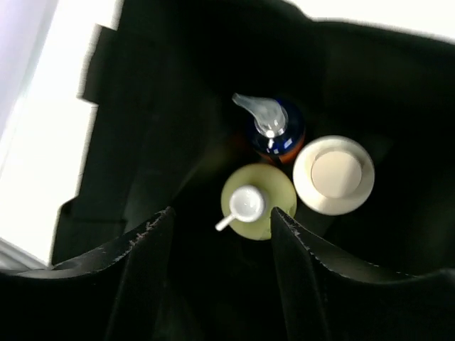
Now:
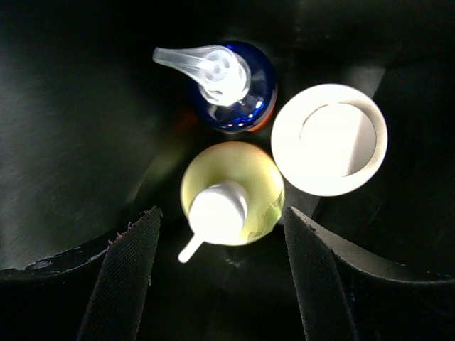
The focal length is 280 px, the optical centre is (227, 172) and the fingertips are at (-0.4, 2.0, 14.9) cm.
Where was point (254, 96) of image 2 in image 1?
[287, 135]
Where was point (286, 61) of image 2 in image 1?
[318, 117]
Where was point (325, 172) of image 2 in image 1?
[324, 194]
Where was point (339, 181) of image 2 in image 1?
[333, 202]
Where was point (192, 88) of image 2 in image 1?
[249, 121]
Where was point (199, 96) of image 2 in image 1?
[253, 127]
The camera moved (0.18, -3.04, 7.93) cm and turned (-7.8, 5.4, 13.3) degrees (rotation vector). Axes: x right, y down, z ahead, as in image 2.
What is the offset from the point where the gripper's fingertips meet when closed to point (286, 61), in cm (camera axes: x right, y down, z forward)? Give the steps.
Same point in image 1: (318, 117)
Lens distortion: small, but the point shifts too little to triangulate reliably
Depth by eye ~ 27.1 cm
Right of the camera ~ 5.7 cm
Down from the camera ~ -10.9 cm
From the fingertips = (right, down, depth) - fingertips = (5.7, -10.9, 27.1) - (-0.4, 2.0, 14.9) = (6.1, -12.9, 12.2) cm
If I closed now, would that point be between the fingertips? no
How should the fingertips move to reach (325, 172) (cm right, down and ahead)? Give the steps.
Same point in image 1: (324, 194)
Lens distortion: small
Corrected for the turn = (324, 194) rotated by (7.8, -5.4, -13.3) degrees = (294, 137)
Parallax in y = 137 - 172 = -35 px
Pixels from centre = 137 - 172 = -35 px
Depth = (focal length * move down - pixels from centre * move ahead) / parallax = (280 * (-3.04) - (-35) * 7.93) / (-35) = (-851.2 - (-277.55)) / (-35) = -573.65 / (-35) = 16.4 cm
Right of the camera = (x - centre x) * depth / focal length = (325 - 227) * 16.4 / 280 = 5.7 cm
Down from the camera = (y - centre y) * depth / focal length = (172 - 172) * 16.4 / 280 = 0.0 cm
From the fingertips = (right, down, depth) - fingertips = (5.7, 0.0, 16.4) - (-0.4, 2.0, 14.9) = (6.1, -2.0, 1.5) cm
If I closed now, would that point be between the fingertips? no
